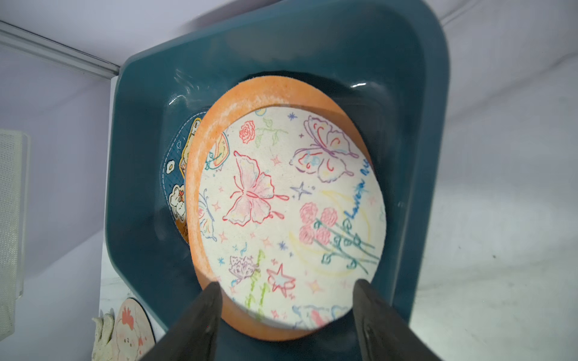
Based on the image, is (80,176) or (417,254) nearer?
(417,254)

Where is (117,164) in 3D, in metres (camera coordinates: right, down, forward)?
(-0.230, -0.017, 0.277)

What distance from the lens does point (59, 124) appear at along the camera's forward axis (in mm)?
437

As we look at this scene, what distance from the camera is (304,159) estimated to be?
0.517 ft

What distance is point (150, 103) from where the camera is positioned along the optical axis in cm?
29.4

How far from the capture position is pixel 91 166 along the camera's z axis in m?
0.48

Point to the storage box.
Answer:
(416,125)

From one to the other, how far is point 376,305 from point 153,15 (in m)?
0.42

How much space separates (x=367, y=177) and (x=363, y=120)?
4.8 centimetres

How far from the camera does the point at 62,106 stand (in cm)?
43.8

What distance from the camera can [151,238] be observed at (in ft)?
0.98

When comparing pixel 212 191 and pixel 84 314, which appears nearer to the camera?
pixel 212 191

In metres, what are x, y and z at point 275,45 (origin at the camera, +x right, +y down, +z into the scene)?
(-0.008, -0.102, 0.168)

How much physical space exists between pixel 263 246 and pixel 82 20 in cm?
46.0

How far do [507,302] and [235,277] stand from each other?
0.622ft

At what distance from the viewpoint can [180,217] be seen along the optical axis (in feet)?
0.96

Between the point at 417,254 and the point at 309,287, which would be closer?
the point at 417,254

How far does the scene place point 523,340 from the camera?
0.12 meters
